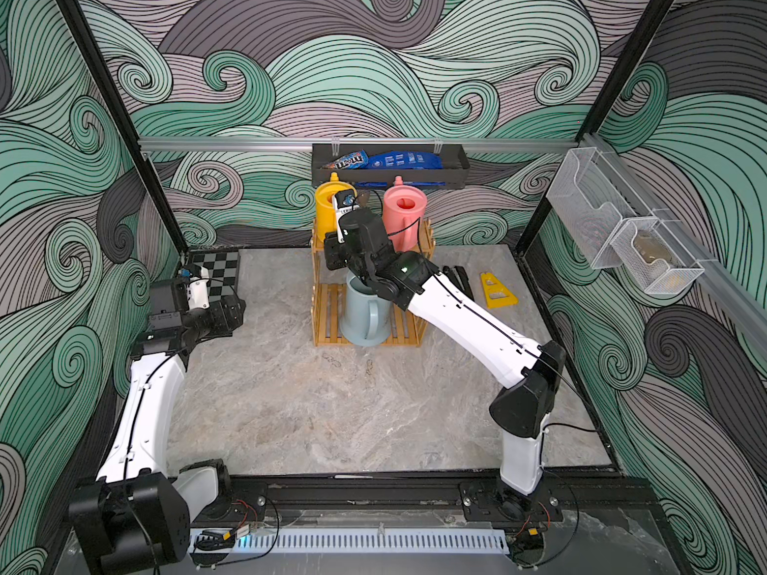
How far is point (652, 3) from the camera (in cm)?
73.7
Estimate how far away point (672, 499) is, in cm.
72.4
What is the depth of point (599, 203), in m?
0.782
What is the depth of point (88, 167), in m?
0.812
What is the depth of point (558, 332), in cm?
106.9
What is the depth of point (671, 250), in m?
0.682
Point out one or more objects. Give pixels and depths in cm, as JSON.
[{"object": "small candy packet", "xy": [355, 160], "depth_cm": 93.4}, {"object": "blue snack bag", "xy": [390, 160], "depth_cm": 94.2}]
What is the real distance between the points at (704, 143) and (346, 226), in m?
0.693
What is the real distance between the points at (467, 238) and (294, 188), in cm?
62.6
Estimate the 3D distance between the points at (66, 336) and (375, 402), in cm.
70.0
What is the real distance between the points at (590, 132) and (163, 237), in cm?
126.8
